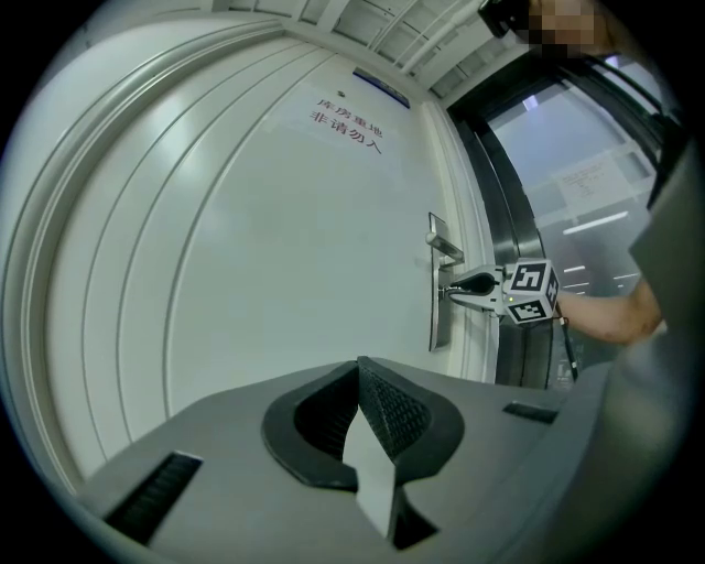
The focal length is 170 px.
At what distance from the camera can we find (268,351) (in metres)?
0.18

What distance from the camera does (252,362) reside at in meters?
0.17

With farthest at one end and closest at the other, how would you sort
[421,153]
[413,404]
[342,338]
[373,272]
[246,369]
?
1. [421,153]
2. [373,272]
3. [342,338]
4. [246,369]
5. [413,404]

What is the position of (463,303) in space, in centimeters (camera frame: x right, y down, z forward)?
(21.9, 4.7, 30.0)

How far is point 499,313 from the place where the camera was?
0.23 meters

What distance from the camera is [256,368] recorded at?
6.77 inches

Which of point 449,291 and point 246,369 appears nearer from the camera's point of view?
point 246,369

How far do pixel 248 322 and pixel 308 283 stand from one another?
9.2cm

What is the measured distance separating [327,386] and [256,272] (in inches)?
6.77

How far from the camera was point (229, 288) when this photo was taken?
0.564ft

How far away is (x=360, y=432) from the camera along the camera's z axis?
0.22m

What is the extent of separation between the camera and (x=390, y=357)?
0.27 meters

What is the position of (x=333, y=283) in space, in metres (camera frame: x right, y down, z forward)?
(-0.032, 0.005, 0.239)

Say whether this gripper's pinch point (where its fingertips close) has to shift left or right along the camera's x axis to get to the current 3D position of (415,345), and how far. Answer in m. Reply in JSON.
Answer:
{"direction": "right", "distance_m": 0.110}

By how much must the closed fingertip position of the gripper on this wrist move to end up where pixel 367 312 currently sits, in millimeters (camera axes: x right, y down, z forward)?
(11, -3, 150)

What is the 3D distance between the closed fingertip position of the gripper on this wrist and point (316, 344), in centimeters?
12.5

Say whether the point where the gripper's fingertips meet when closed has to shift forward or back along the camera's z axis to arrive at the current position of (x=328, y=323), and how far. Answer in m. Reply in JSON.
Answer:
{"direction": "forward", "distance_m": 0.117}

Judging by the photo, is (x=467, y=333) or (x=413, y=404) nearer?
(x=413, y=404)

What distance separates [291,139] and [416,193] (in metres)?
0.31

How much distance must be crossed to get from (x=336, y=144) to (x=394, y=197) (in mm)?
166

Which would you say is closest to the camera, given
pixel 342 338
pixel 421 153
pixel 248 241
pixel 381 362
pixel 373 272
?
pixel 381 362

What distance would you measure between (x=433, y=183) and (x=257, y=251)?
0.51 metres

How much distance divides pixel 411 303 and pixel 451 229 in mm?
271

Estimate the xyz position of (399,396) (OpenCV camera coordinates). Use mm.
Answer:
(21, 55, 68)

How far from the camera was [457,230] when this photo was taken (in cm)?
40.8

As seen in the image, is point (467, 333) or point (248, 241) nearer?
point (248, 241)

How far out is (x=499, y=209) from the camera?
21.37 inches
